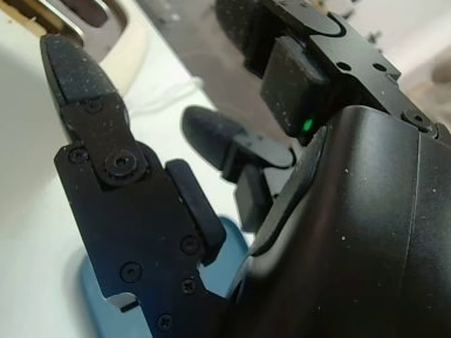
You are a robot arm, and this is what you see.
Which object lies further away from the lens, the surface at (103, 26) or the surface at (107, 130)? surface at (103, 26)
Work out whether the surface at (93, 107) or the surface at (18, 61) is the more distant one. surface at (18, 61)
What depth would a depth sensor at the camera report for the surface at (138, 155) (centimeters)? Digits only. 8.1
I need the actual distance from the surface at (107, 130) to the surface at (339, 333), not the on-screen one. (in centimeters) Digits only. 6.5
